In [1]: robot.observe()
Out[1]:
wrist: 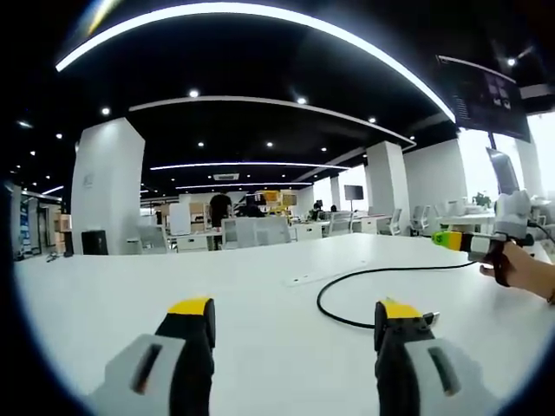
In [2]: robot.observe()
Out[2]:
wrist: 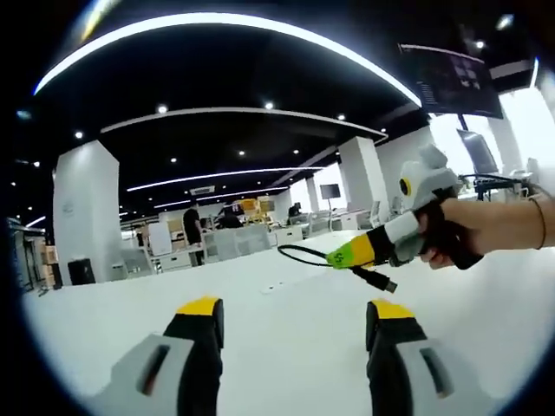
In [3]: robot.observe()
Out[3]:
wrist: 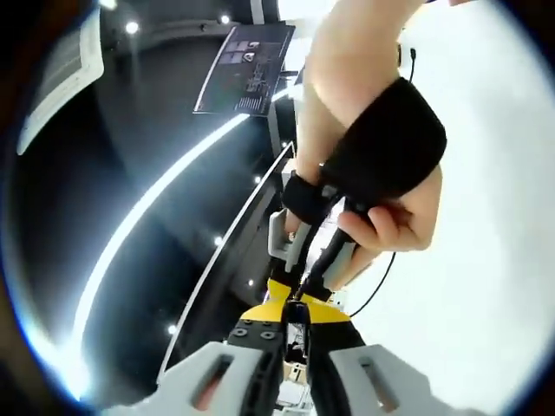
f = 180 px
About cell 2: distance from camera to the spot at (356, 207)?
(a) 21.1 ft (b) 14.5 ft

b

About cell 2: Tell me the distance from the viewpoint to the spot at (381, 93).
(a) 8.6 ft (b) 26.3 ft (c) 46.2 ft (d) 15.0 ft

a

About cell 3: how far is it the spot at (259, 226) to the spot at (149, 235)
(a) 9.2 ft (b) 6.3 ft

a

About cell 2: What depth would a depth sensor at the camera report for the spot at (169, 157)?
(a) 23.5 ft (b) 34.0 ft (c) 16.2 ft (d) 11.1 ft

d

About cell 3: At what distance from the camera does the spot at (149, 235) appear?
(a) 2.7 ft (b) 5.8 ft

b

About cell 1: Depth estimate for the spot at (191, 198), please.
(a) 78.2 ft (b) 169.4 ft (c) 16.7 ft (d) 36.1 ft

c

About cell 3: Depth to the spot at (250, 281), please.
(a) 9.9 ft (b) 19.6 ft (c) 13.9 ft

c

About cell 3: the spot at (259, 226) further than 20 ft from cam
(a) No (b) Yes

a

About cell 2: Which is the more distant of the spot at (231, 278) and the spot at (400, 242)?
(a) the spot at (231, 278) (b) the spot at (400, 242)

a

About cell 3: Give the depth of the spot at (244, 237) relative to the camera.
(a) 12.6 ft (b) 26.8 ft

a

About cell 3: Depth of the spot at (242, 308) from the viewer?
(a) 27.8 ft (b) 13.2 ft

b

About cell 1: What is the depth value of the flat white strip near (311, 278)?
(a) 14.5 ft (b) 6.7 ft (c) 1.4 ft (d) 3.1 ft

c

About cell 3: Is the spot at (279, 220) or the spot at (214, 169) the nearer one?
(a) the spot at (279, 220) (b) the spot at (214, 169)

a

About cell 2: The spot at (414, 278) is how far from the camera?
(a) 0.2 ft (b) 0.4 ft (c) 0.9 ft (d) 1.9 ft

c

